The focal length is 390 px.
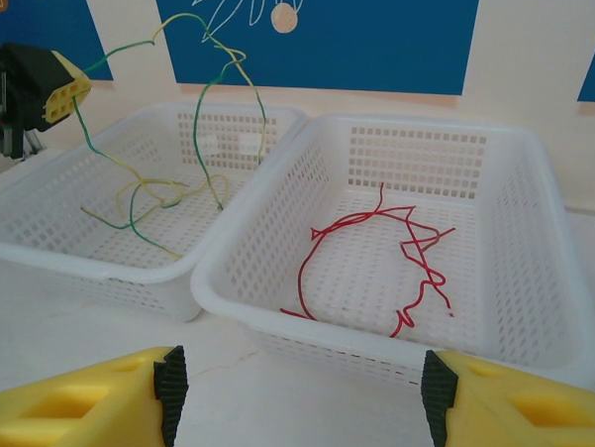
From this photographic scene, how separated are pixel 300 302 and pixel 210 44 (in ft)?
1.281

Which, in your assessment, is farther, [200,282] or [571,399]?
[200,282]

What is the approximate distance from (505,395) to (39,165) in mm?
820

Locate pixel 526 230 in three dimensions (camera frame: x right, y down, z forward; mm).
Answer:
(199, 6, 336)

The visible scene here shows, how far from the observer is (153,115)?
1.939 ft

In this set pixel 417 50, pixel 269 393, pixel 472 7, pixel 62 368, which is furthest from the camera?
pixel 417 50

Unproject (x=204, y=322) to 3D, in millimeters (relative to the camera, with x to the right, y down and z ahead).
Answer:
(-92, 98, 382)

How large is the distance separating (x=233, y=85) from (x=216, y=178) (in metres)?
0.139

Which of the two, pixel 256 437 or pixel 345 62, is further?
pixel 345 62

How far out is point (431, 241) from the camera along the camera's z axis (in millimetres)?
444

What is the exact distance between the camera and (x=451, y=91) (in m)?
0.479

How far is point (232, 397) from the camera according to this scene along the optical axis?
316 millimetres

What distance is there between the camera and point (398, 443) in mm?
277

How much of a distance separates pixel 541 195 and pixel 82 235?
19.77 inches

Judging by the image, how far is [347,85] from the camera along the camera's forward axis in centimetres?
52.0

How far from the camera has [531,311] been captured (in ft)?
0.907

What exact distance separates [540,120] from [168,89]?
0.526 meters

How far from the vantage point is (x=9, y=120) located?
325 millimetres

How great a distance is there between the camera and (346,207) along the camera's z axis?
20.07 inches

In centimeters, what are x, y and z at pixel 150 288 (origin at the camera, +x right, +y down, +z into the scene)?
(-12.0, 5.3, 31.7)

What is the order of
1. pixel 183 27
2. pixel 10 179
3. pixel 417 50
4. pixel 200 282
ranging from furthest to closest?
1. pixel 10 179
2. pixel 183 27
3. pixel 417 50
4. pixel 200 282

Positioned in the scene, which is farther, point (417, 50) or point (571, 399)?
point (417, 50)

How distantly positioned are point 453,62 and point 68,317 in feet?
1.691
